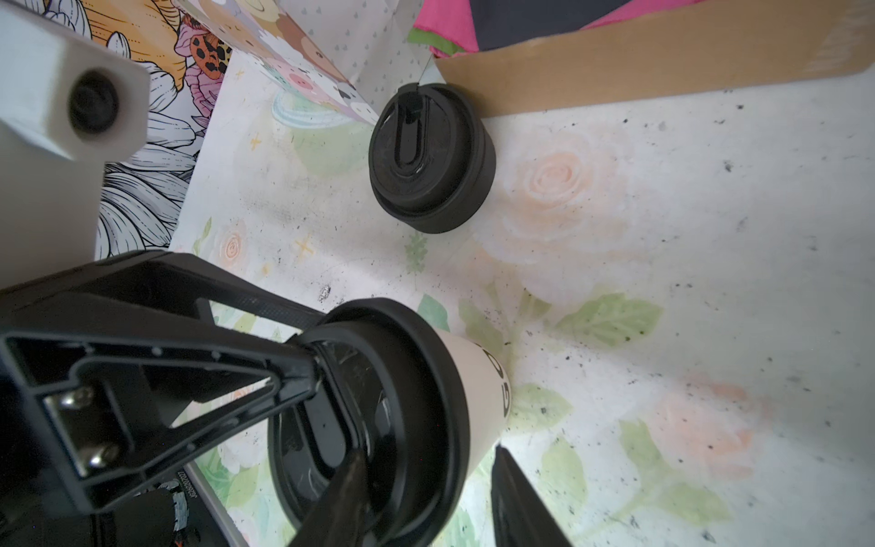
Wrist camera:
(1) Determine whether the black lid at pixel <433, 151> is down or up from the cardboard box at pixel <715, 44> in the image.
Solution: down
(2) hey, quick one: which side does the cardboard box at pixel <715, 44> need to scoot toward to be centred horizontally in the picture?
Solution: left
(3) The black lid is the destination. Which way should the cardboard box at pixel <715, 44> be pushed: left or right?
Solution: left
